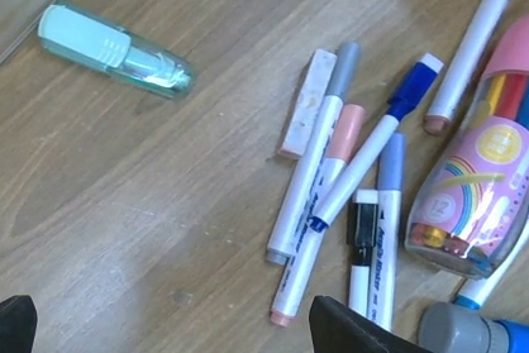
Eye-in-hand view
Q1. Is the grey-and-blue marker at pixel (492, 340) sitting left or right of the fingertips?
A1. right

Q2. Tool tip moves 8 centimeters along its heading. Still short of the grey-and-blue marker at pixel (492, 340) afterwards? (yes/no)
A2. No

